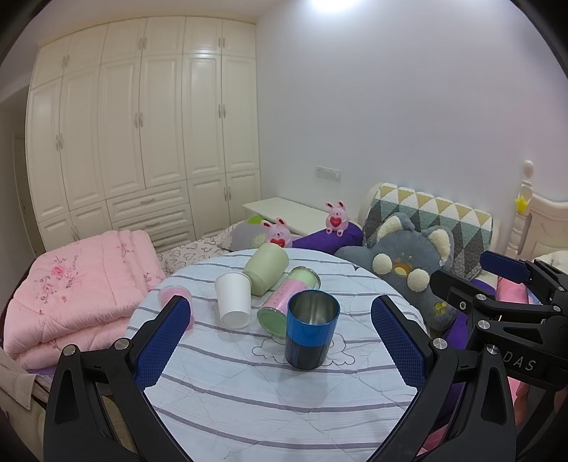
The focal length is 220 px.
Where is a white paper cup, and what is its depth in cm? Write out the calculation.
Pixel: (231, 286)
Edges: (217, 300), (251, 300)
Size in the image = 251 - 217 = 34 px
Physical size: about 5.8 cm
Depth = focal length * physical size / size in the image = 220 * 5.8 / 34 = 37.5 cm
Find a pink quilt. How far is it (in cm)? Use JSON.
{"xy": [109, 268], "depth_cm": 80.8}
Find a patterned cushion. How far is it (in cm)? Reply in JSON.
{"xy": [425, 209], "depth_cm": 86.5}
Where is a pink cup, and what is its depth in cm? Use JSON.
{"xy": [166, 292], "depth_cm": 35.2}
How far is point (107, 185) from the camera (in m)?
1.40
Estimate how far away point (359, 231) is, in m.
1.09
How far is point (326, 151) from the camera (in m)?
1.49
